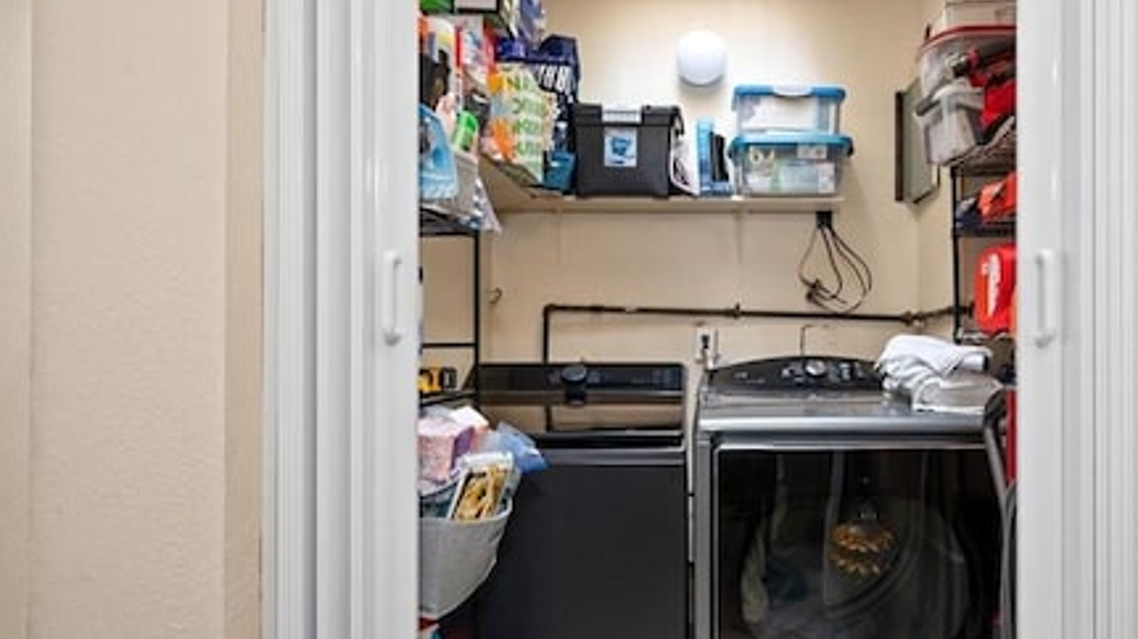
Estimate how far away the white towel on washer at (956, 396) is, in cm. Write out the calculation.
Endpoints: (911, 390), (996, 393)
Actual size: about 20.0 cm
Apparent size = sqrt((996 - 911)^2 + (393 - 390)^2) = 85 px
Focal length: about 950 px
Depth = focal length * actual size / apparent size = 950 * 20.0 / 85 = 223.5 cm
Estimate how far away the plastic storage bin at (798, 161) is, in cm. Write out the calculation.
Endpoints: (729, 154), (852, 154)
Actual size: about 38.8 cm
Apparent size = 852 - 729 = 123 px
Depth = focal length * actual size / apparent size = 950 * 38.8 / 123 = 299.7 cm
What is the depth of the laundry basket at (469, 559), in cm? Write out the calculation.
Endpoints: (435, 516), (435, 621)
Actual size: about 16.7 cm
Apparent size = 621 - 516 = 105 px
Depth = focal length * actual size / apparent size = 950 * 16.7 / 105 = 151.1 cm
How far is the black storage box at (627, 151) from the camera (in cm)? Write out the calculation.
Endpoints: (573, 132), (683, 132)
Actual size: about 33.1 cm
Apparent size = 683 - 573 = 110 px
Depth = focal length * actual size / apparent size = 950 * 33.1 / 110 = 285.9 cm
